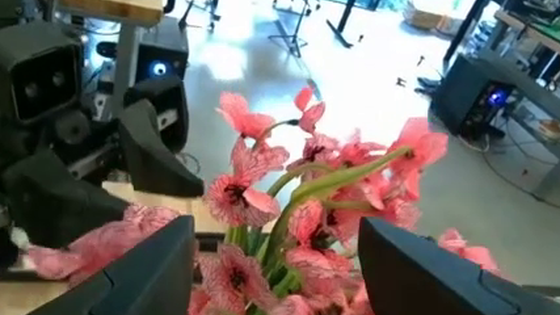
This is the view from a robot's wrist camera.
As the crow flies, the surface at x=264, y=108 to the surface at x=520, y=29 is 194cm.
Measured point to point, the surface at x=135, y=278 and the surface at x=95, y=1 are 137cm apart.
The surface at x=135, y=278 has a depth from the camera of 7cm.
